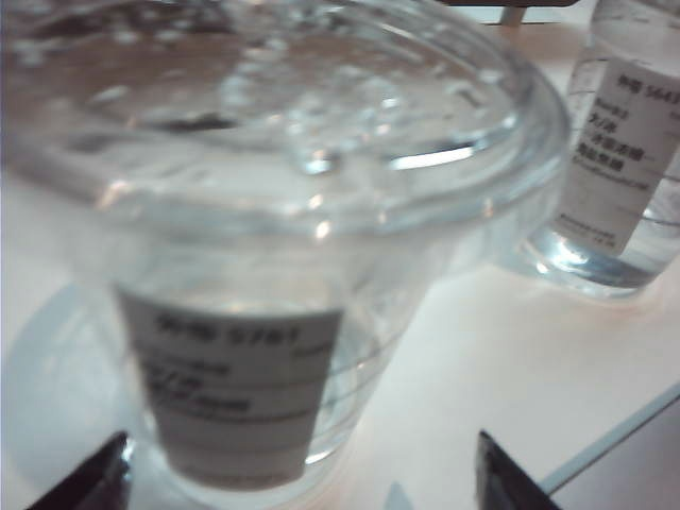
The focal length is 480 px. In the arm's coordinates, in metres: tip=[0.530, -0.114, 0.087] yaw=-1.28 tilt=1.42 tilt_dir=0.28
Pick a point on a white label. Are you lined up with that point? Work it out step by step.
White label: pixel (627, 146)
Where the gripper would land if lowered straight down: (301, 449)
Offset right in the image ≈ 0.104 m
Offset up in the image ≈ 0.108 m
Image right, in the arm's axes = (cos(yaw), sin(yaw)) = (cos(-1.28), sin(-1.28)) = (0.287, -0.958)
Image up, in the arm's axes = (-sin(yaw), cos(yaw)) = (0.958, 0.287)
Move = offset right * image right + offset up * image up = 0.104 * (0.287, -0.958) + 0.108 * (0.958, 0.287) = (0.133, -0.069) m
New position = tip + move = (0.530, -0.114) + (0.133, -0.069) = (0.663, -0.183) m
Distance to move = sqrt(0.133^2 + (-0.069)^2) = 0.150 m
Lined up (within 0.02 m)? 0.150 >= 0.02, so no
